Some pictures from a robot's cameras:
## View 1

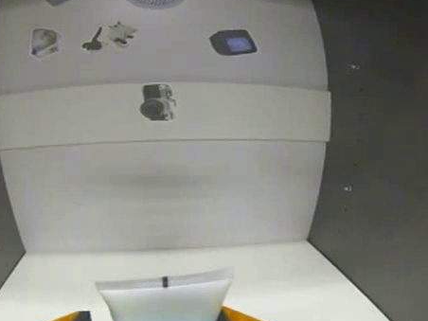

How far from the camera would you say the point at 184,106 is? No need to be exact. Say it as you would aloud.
thirty-one centimetres
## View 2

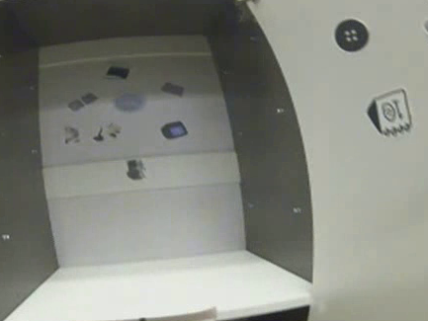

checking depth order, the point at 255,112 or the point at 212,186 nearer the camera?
the point at 255,112
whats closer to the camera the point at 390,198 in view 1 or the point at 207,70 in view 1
the point at 390,198 in view 1
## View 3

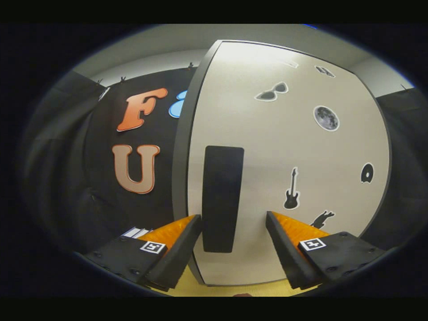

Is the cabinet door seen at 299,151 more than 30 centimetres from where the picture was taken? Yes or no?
no
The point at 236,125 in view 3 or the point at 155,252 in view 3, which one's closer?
the point at 155,252 in view 3
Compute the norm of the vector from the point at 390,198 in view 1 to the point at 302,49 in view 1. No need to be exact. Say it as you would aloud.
twenty centimetres
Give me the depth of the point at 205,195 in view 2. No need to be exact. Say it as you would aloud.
fifty-nine centimetres
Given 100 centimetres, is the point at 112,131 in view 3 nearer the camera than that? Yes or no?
yes
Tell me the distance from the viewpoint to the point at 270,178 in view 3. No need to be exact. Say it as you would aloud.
sixteen centimetres
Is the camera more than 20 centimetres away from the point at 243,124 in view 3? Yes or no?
no
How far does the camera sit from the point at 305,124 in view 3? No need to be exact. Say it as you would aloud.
sixteen centimetres
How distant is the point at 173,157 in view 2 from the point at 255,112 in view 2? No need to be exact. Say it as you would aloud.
eighteen centimetres
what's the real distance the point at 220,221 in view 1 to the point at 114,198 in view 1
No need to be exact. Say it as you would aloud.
twelve centimetres
